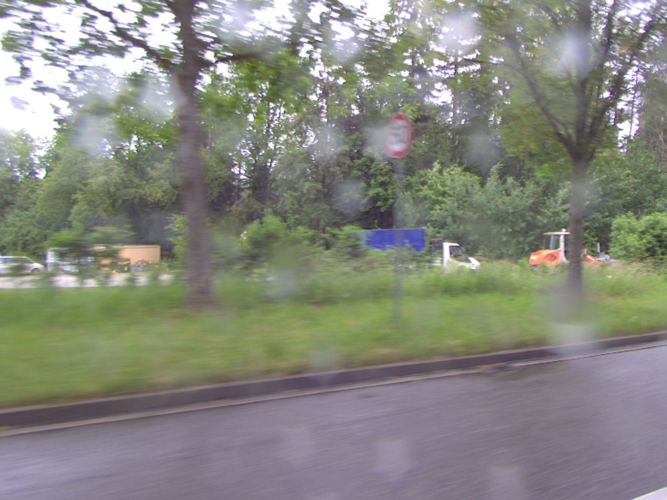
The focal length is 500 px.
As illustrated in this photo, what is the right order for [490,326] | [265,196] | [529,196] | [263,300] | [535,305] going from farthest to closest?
1. [265,196]
2. [529,196]
3. [535,305]
4. [263,300]
5. [490,326]

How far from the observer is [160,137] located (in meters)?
12.0

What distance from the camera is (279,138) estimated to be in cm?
4746

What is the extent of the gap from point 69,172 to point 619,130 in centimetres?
5555

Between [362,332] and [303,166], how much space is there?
35.5 metres

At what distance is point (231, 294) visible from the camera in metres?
8.28

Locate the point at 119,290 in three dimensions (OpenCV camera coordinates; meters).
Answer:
(-3.32, 0.61, 7.89)

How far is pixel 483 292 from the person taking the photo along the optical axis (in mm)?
10840

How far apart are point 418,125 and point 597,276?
27.2 feet

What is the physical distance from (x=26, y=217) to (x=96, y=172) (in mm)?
11194

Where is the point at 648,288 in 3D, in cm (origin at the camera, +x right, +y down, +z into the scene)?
(765, 91, 1203)

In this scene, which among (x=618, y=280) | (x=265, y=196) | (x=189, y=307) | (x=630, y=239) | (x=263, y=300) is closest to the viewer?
(x=189, y=307)

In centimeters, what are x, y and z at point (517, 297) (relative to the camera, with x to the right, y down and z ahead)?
(359, 88, 967)

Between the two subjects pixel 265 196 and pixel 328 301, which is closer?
pixel 328 301

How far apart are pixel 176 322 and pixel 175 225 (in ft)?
149

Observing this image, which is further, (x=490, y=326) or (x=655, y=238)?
(x=655, y=238)

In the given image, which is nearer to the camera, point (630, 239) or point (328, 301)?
point (328, 301)

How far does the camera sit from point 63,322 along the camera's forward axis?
22.4 feet

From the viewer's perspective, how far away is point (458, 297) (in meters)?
10.00

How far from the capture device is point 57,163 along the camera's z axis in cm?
5504

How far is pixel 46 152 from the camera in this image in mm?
68605

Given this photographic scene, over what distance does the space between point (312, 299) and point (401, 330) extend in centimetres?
310

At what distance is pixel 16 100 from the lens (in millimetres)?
9935
